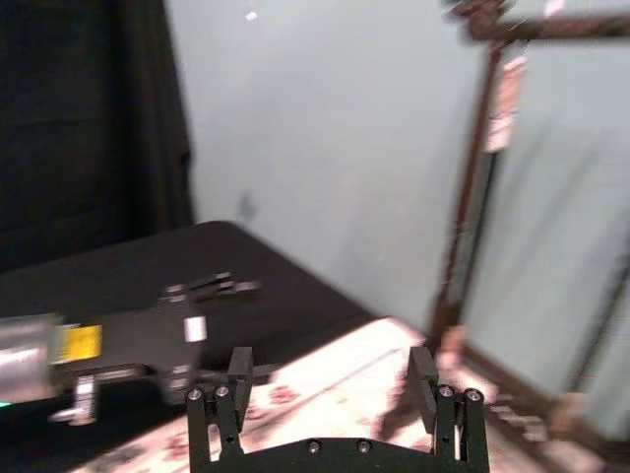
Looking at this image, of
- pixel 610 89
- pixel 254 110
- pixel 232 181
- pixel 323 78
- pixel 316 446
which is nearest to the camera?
pixel 316 446

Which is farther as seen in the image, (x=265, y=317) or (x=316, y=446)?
(x=265, y=317)

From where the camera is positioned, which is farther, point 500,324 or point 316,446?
point 500,324

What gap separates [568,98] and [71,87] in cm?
80.9

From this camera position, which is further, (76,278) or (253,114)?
(253,114)

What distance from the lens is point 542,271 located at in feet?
1.225

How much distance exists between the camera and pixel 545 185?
34.8 cm

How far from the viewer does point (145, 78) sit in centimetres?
77.9

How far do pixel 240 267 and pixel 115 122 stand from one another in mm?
464

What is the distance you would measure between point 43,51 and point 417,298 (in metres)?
0.774

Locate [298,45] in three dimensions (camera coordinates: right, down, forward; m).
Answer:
(-0.021, -0.293, 0.592)

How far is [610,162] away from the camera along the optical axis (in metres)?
0.301

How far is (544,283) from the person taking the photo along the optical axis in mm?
376

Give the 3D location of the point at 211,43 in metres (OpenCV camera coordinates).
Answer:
(-0.214, -0.405, 0.810)

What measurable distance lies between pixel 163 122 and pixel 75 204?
251mm

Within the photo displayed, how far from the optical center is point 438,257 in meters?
0.482

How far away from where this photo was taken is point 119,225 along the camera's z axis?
86.6cm

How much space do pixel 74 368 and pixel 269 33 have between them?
0.589 m

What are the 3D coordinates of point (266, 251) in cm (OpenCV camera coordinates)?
(-7.4, 2.4, 61.7)

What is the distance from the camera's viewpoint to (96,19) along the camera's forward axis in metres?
0.725

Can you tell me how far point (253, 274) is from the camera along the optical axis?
0.562 meters

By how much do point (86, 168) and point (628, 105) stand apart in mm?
865

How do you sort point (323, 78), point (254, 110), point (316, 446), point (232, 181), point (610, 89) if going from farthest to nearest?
point (232, 181) → point (254, 110) → point (323, 78) → point (610, 89) → point (316, 446)
